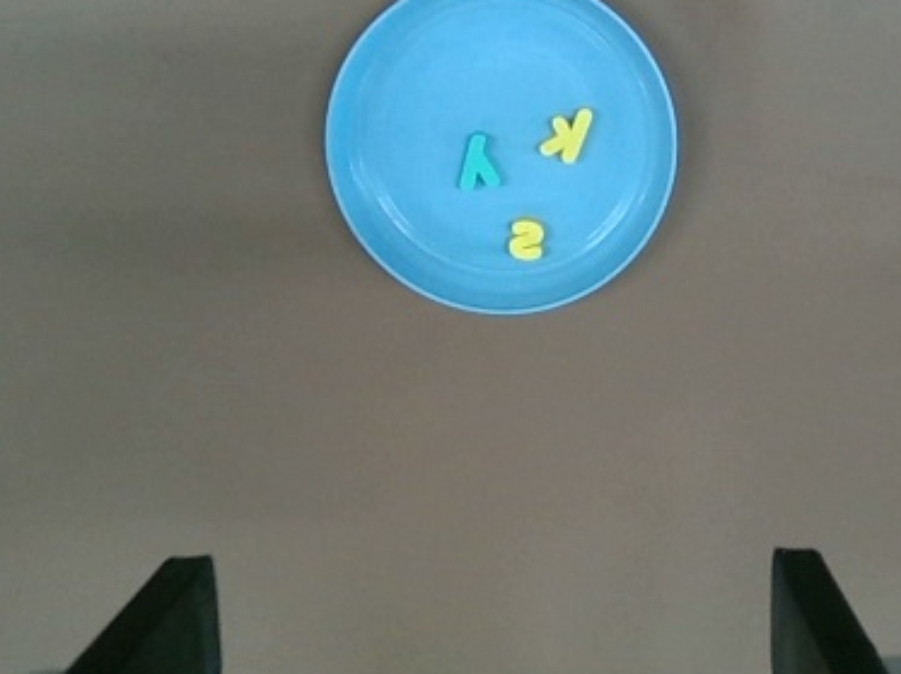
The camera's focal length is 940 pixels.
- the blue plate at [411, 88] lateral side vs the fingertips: Left.
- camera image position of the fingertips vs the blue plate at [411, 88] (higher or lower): Lower.
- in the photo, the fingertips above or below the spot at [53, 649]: Above.
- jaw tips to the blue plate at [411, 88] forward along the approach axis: 38 cm.
